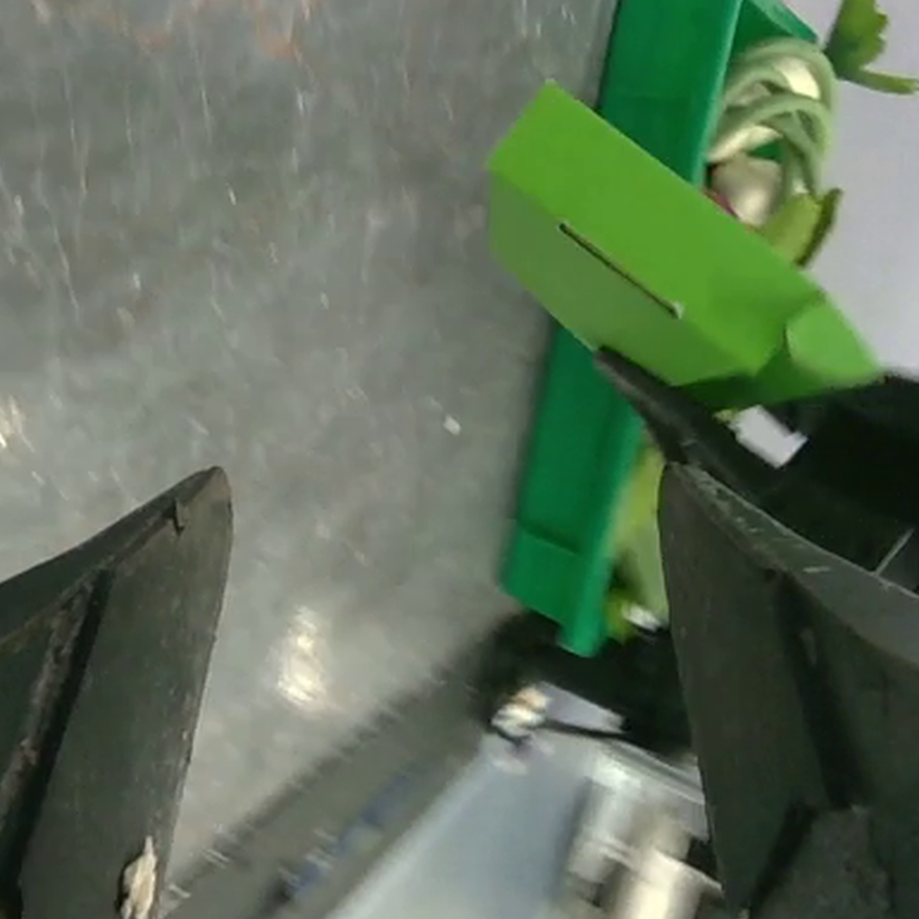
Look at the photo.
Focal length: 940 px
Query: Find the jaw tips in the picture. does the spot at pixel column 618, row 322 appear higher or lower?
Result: The spot at pixel column 618, row 322 is higher in the picture.
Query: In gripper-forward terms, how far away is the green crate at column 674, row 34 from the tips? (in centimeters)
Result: Something like 33.1 centimeters.
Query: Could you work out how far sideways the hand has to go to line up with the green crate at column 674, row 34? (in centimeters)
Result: Around 11.0 centimeters right.
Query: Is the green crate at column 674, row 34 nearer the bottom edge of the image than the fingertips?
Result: No.
